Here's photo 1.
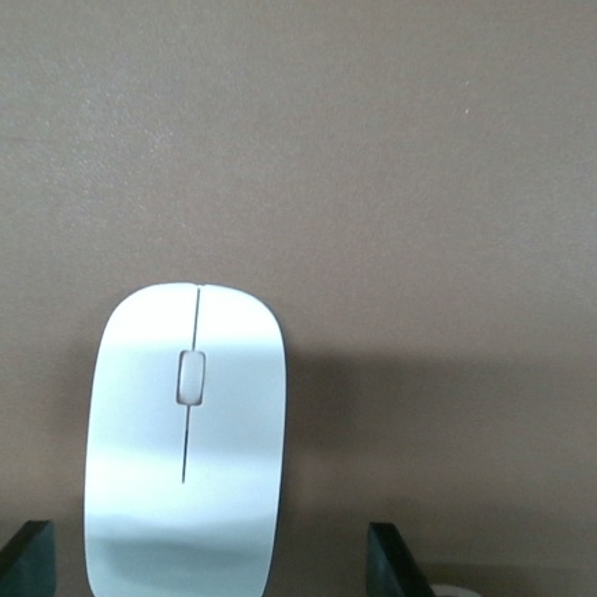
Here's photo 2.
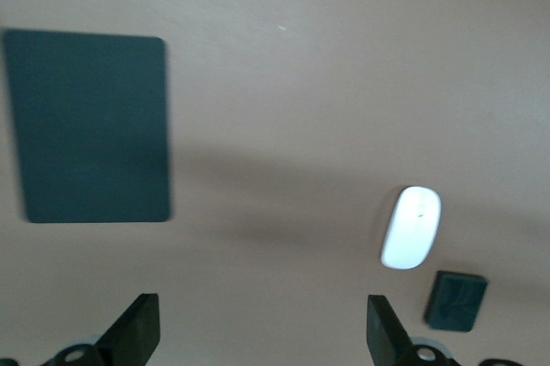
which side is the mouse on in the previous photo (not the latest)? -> left
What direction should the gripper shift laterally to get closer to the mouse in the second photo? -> right
